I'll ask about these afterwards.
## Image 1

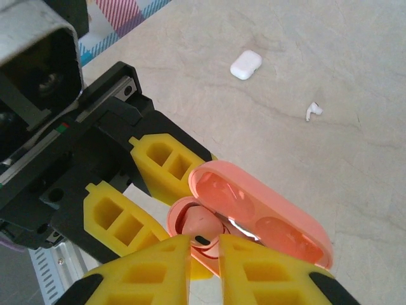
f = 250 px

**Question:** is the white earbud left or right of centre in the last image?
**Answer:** right

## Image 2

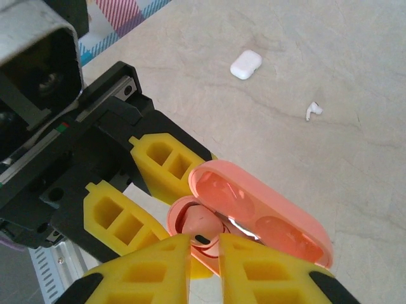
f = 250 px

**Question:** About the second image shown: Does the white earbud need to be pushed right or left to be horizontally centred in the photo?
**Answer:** left

